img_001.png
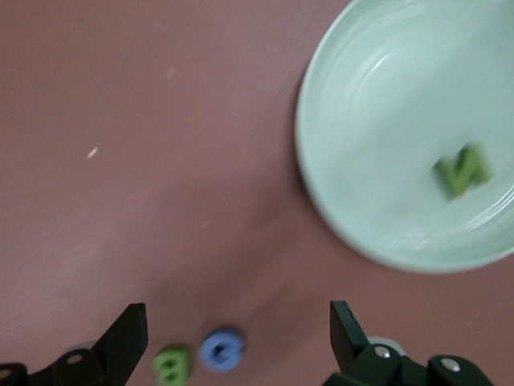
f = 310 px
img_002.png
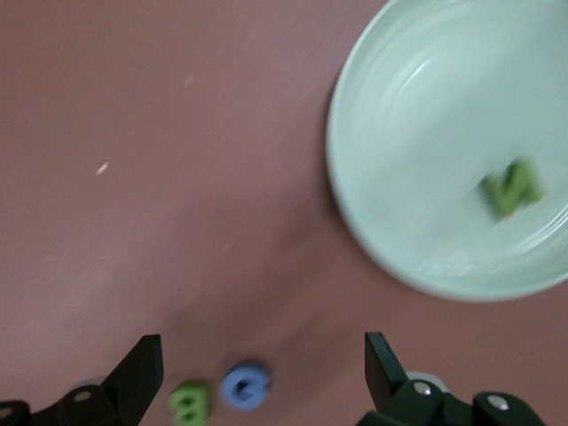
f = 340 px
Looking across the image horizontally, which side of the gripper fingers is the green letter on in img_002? right
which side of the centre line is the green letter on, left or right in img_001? right
